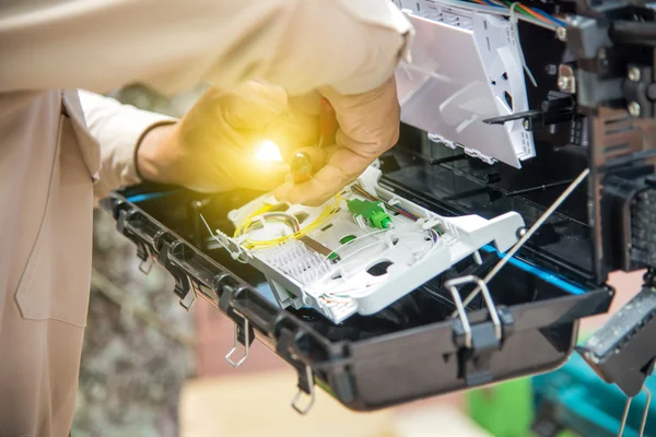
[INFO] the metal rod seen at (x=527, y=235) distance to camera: 105.8cm.
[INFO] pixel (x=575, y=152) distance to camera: 110.8cm.
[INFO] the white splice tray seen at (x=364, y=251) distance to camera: 109.2cm.
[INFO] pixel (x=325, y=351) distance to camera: 92.6cm.
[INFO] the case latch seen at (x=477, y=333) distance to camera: 95.5cm.
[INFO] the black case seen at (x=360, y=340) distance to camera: 104.4cm.
